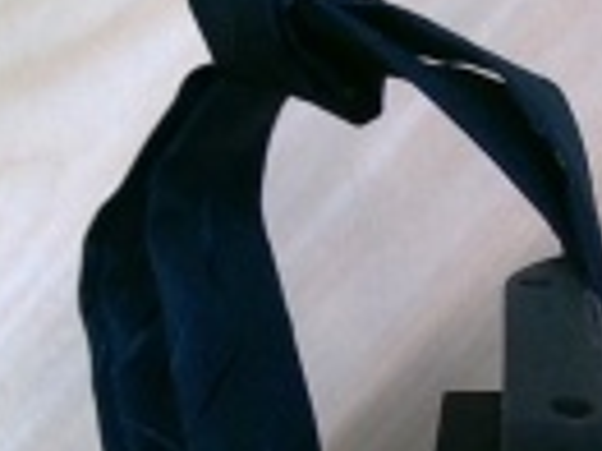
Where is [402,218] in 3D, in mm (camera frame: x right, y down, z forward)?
(20, -1, 195)

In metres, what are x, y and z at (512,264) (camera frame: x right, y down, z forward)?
(0.040, 0.007, 0.189)

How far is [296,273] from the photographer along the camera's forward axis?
7.64 inches

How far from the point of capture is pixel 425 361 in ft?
0.60

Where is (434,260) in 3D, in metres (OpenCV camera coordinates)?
(0.025, 0.006, 0.191)

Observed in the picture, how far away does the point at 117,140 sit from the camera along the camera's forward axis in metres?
0.21

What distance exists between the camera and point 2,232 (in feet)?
0.67

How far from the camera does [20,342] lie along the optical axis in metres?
0.20

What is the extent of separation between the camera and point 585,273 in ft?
0.39

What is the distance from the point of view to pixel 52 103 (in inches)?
8.42

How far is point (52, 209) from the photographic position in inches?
8.10

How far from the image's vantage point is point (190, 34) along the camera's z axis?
21.6cm
